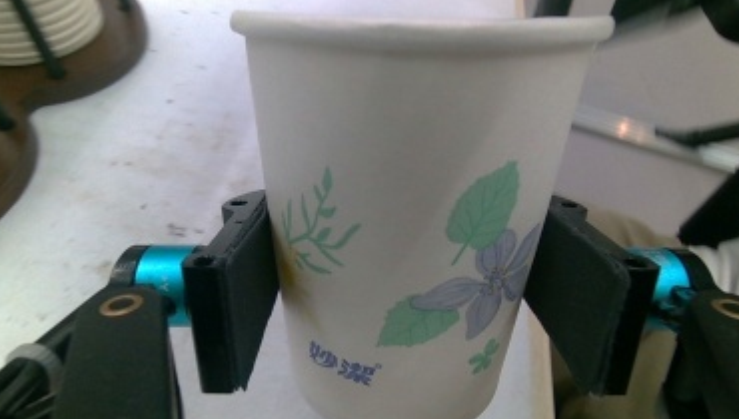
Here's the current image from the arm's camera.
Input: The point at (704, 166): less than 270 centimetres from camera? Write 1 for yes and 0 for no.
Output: 1
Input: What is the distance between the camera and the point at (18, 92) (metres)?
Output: The distance between the lens and the point at (18, 92) is 0.205 metres.
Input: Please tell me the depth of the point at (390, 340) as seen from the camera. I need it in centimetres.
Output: From the lens, the point at (390, 340) is about 7.1 centimetres away.
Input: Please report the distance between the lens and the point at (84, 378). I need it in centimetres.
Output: The depth of the point at (84, 378) is 4.5 centimetres.
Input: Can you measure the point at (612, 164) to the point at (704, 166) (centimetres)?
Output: The straight-line distance between the point at (612, 164) and the point at (704, 166) is 26.7 centimetres.
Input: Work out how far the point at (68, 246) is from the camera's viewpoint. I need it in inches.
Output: The point at (68, 246) appears at a camera distance of 7.1 inches.
